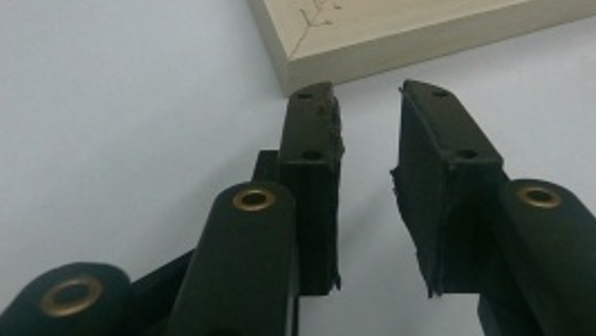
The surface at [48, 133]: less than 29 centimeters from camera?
yep
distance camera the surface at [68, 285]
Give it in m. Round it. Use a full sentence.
From where the picture was taken, the surface at [68, 285] is about 0.06 meters away.
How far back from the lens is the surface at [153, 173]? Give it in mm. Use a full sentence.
From the lens, the surface at [153, 173] is about 133 millimeters away.
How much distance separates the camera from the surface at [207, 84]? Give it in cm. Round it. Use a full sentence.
The camera is separated from the surface at [207, 84] by 15 centimeters.
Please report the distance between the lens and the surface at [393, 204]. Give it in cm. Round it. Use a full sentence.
The depth of the surface at [393, 204] is 13 centimeters.
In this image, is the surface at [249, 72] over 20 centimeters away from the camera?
nope
